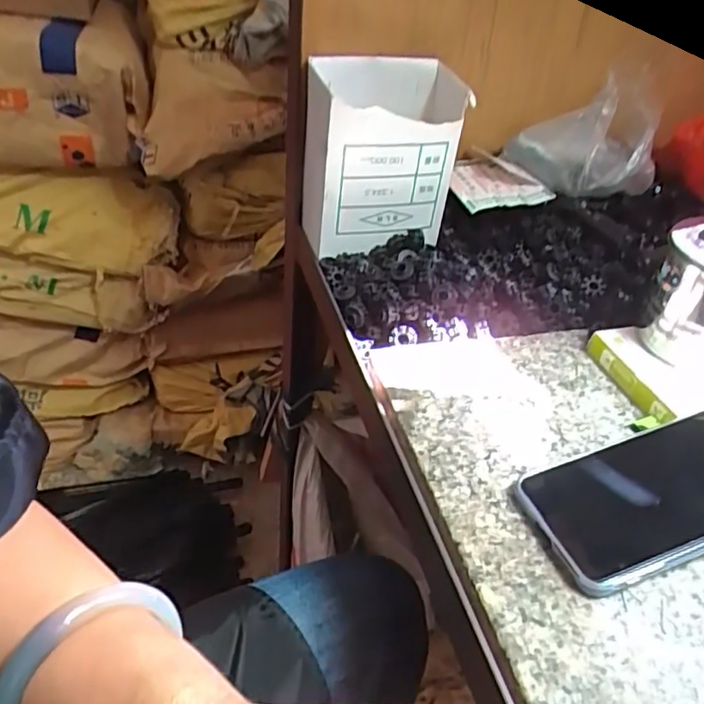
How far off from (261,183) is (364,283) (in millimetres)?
571

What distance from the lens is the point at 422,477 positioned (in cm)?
36.1

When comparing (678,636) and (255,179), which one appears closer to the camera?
(678,636)

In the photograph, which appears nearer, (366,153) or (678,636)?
(678,636)

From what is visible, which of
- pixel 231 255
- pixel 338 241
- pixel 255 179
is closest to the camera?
pixel 338 241

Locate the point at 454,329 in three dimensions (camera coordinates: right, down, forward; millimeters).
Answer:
(76, -17, 462)

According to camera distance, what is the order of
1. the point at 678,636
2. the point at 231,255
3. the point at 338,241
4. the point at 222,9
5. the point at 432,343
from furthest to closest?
1. the point at 231,255
2. the point at 222,9
3. the point at 338,241
4. the point at 432,343
5. the point at 678,636

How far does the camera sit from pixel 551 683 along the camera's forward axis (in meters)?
0.270

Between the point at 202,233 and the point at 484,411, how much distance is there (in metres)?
0.796

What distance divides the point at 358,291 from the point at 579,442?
208mm

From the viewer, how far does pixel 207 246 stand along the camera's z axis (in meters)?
1.127

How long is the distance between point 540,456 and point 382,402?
0.350ft

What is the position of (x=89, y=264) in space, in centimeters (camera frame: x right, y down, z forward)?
(-43.6, -14.4, 103.8)

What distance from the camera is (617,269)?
518 millimetres

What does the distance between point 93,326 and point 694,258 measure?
1.009 m

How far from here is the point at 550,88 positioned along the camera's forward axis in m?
0.584

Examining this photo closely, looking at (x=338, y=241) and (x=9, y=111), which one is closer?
(x=338, y=241)

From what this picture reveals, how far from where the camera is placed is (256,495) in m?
1.303

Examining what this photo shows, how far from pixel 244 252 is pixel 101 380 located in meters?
0.405

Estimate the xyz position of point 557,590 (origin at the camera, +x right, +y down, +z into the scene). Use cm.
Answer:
(10.1, 11.8, 30.6)

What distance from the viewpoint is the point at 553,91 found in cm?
59.0

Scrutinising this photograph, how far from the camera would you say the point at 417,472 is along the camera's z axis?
36.9 cm

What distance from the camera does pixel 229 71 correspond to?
956 millimetres
